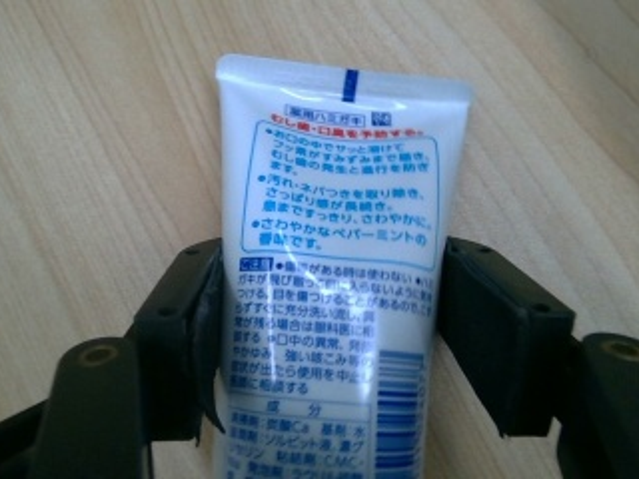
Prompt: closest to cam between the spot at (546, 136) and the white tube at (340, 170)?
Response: white tube at (340, 170)

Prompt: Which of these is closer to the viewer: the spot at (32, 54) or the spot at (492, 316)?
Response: spot at (492, 316)

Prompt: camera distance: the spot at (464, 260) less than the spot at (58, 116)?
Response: Yes

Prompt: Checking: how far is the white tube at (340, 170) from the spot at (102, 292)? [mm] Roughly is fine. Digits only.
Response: 68

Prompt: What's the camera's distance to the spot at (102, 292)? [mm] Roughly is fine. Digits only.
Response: 106

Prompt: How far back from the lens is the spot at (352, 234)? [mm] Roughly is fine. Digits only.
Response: 79

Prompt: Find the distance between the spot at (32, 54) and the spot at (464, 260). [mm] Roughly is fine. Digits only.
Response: 119

